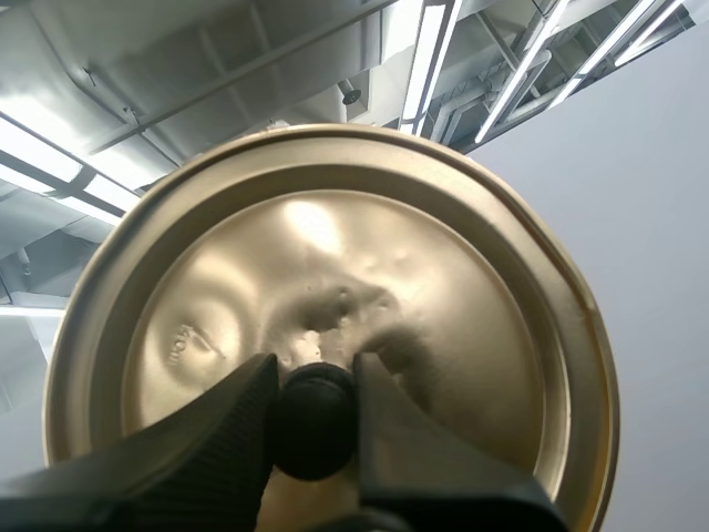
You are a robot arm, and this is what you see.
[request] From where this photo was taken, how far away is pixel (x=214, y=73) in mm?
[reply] 1207 mm
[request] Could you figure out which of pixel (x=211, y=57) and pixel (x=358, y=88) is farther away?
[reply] Pixel (x=358, y=88)
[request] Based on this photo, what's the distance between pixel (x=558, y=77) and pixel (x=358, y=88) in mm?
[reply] 1609 mm
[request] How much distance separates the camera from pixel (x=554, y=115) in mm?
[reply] 415 mm
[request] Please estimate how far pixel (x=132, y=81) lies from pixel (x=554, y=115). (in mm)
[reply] 1120 mm
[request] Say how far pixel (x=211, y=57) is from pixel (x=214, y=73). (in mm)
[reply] 55 mm
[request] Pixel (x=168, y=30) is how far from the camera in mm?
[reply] 1046 mm
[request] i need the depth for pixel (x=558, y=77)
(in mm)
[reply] 2577 mm
